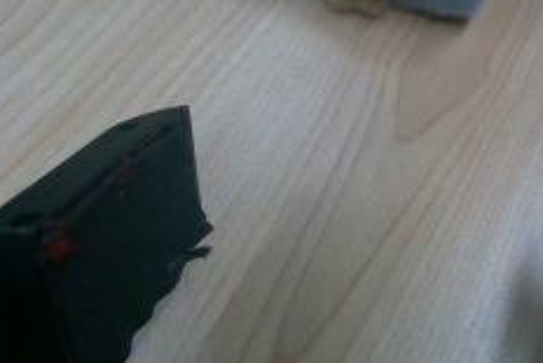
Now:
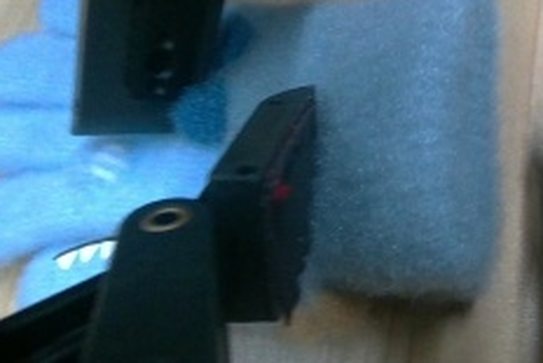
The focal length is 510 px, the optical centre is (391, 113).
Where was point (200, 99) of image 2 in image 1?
out of view
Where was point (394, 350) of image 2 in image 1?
[406, 41]
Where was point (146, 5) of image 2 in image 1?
out of view
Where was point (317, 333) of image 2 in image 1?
[358, 19]
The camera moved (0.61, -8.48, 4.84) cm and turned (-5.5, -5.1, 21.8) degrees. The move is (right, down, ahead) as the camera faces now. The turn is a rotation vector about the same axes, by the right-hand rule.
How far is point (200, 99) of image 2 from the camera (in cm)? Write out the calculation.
Same point in image 1: out of view, so can't triangulate
Depth: about 9.9 cm
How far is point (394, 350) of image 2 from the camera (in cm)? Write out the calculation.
Same point in image 1: (406, 41)
Lens distortion: small
With the camera's turn undone = (406, 41) rotated by (5.5, 5.1, -21.8) degrees = (413, -18)
Parallax in y = -18 - 350 = -368 px
Pixels from centre = -18 - 113 = -131 px
Depth = (focal length * move down - pixels from centre * move ahead) / parallax = (510 * (-8.48) - (-131) * 4.84) / (-368) = (-4324.8 - (-634.04)) / (-368) = -3690.76 / (-368) = 10.0 cm
